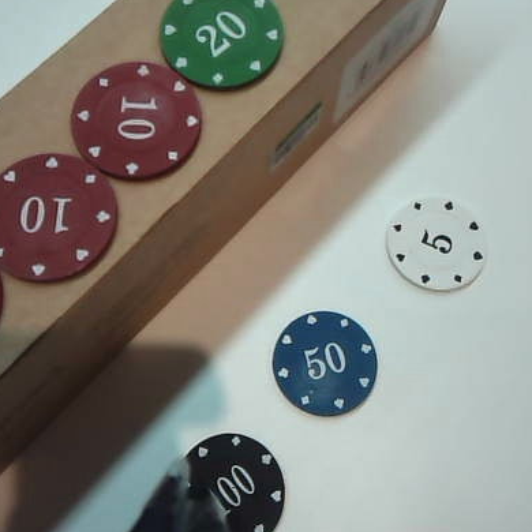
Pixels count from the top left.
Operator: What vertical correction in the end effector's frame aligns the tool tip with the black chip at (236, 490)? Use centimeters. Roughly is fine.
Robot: 10 down
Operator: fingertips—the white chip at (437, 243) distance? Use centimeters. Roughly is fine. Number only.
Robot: 18
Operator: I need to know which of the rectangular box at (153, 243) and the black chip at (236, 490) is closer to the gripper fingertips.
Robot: rectangular box
